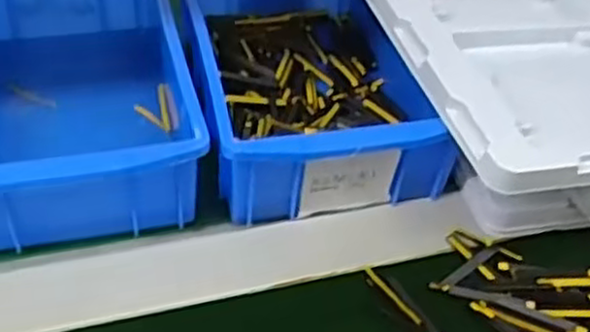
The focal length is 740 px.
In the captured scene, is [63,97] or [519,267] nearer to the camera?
[519,267]

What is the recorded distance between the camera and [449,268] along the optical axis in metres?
0.381

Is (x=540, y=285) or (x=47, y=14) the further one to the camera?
(x=47, y=14)

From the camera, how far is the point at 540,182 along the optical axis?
1.111ft

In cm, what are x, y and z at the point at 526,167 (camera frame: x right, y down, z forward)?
(10.5, 0.1, 33.8)

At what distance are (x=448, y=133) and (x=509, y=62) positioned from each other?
0.244 ft

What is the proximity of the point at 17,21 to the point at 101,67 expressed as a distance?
0.066 meters

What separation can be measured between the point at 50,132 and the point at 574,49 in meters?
0.305

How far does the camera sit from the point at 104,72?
1.528 feet

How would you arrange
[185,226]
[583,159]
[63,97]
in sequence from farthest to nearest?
[63,97], [185,226], [583,159]

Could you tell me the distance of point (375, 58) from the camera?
0.493m

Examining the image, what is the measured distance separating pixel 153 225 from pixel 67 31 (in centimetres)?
18.4

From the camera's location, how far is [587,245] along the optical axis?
0.389 meters

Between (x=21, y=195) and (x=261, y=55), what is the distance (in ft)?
0.645

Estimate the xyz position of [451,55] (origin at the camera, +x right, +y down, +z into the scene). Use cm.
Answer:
(8.2, -5.8, 39.1)

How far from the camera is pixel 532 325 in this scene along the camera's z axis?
1.161ft

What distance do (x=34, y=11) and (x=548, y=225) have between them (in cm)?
34.1

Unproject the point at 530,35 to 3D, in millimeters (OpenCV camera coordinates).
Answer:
(136, -75, 430)

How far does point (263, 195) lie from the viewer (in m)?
0.378

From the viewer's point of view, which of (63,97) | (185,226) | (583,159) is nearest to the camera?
(583,159)

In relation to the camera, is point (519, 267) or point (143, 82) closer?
point (519, 267)

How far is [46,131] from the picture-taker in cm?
42.4

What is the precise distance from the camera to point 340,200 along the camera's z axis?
39.5 cm
